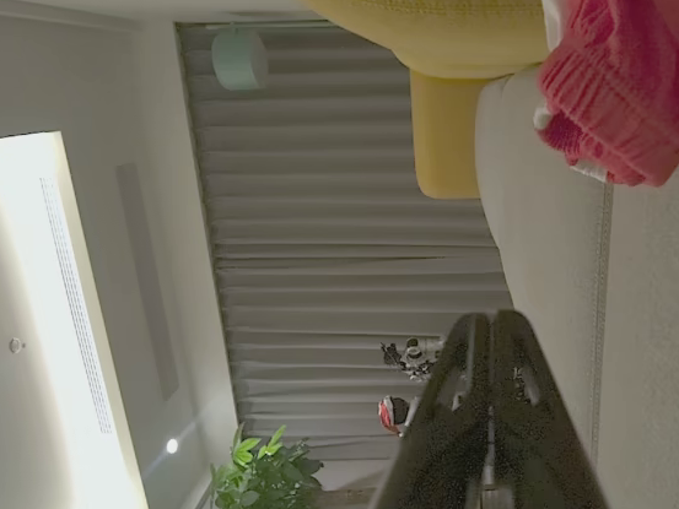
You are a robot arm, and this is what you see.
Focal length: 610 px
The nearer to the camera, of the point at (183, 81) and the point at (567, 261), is the point at (567, 261).
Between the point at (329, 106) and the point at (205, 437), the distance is 2.5m.
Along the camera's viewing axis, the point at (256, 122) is 4.1m out.
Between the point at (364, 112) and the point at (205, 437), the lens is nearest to the point at (364, 112).
